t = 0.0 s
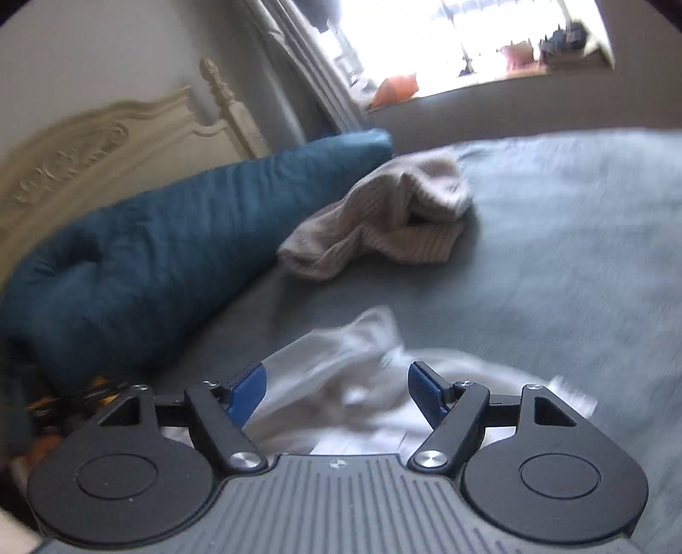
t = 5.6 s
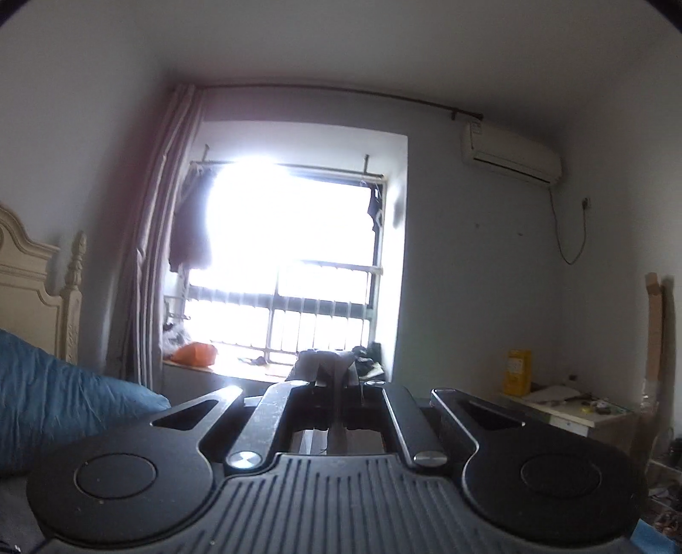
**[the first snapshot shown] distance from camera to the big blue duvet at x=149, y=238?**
0.62 m

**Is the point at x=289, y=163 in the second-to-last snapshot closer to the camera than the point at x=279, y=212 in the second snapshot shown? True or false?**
true

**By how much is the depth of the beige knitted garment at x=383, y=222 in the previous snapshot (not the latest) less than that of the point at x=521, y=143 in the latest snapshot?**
1.17 m

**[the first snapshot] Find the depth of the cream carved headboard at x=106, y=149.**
0.84 m

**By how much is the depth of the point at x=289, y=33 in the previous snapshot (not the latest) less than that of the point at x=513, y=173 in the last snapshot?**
0.67 m

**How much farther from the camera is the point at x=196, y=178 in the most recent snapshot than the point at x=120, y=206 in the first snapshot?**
1.29 m

